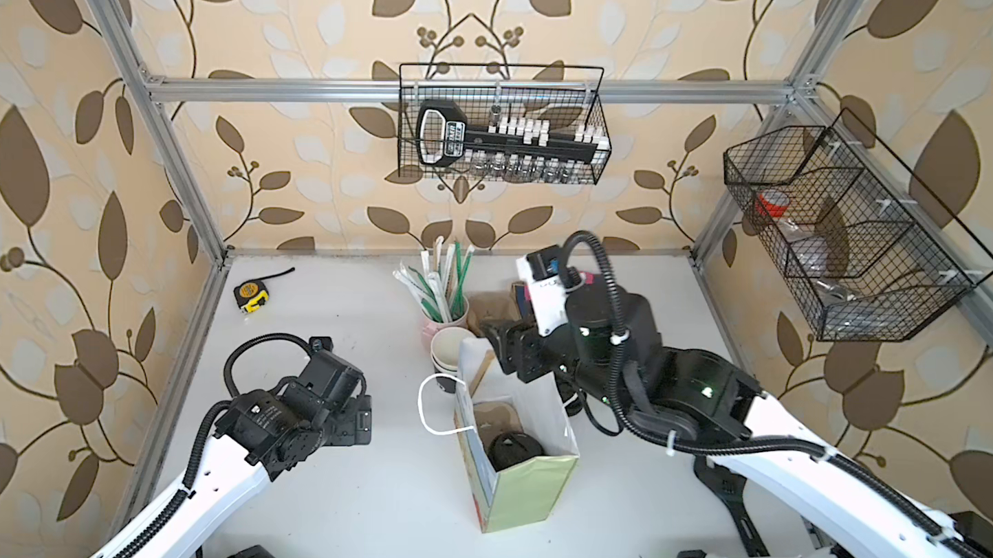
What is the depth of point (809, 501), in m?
0.41
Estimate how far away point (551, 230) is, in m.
1.21
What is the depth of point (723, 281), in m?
1.22
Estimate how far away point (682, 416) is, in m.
0.42
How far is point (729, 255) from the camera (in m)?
1.17
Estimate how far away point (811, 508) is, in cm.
41.8
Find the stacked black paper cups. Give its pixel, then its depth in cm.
(444, 355), 89.8 cm
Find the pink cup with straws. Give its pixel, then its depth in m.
(435, 286), 0.884 m
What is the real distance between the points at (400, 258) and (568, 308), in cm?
78.9
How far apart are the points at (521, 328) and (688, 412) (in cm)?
18.8
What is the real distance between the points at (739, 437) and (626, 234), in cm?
87.6
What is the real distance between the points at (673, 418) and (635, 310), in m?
0.10
